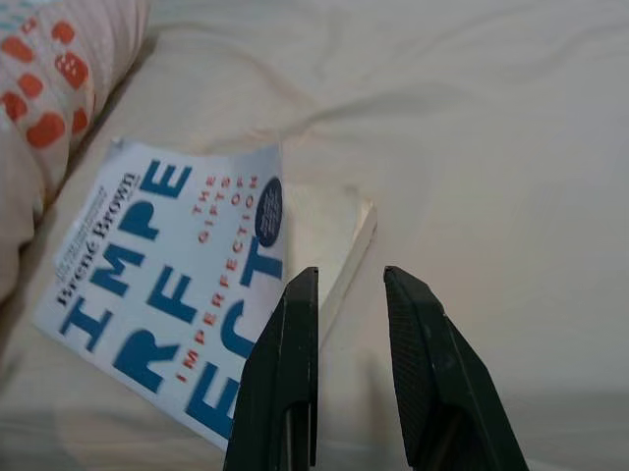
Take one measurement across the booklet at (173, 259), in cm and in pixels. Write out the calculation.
Real size: about 14.7 cm
Edges: (128, 385), (211, 156)
Size in the image = sqrt((211 - 128)^2 + (385 - 156)^2) = 244 px
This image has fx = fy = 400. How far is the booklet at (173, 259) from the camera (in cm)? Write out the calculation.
Distance from the camera = focal length * real size / size in the image = 400 * 14.7 / 244 = 24.1 cm
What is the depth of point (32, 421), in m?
0.237
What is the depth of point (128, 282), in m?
0.246
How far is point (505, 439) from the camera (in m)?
0.062
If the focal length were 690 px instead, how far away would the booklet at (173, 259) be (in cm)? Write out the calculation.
Distance from the camera = focal length * real size / size in the image = 690 * 14.7 / 244 = 41.6 cm
